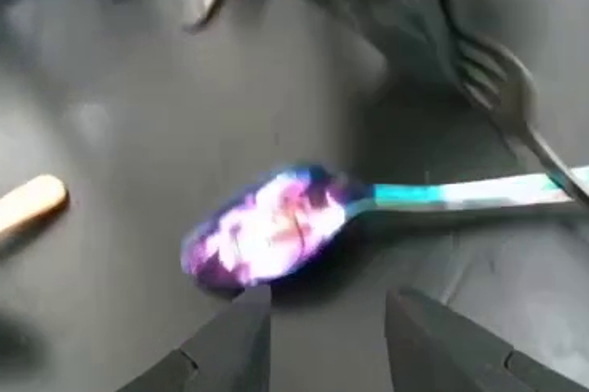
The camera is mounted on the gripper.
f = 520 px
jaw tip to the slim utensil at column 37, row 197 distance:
6.6 in
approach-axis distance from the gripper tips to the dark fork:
4.0 in
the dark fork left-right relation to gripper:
Right
